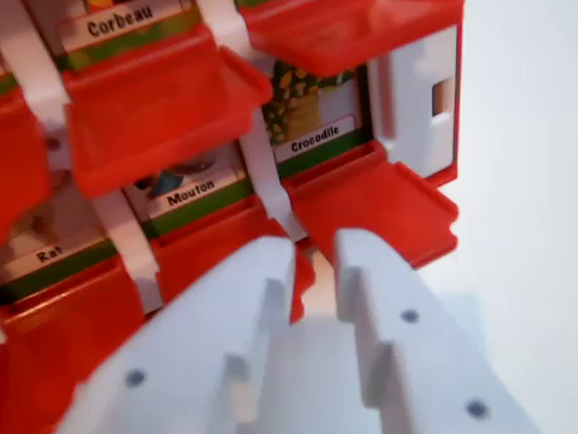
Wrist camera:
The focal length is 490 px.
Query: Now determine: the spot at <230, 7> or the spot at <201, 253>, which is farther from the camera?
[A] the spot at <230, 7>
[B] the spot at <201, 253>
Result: B
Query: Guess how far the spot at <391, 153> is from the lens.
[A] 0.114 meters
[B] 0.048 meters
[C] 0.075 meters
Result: A
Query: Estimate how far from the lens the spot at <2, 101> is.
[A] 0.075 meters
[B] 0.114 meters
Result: A
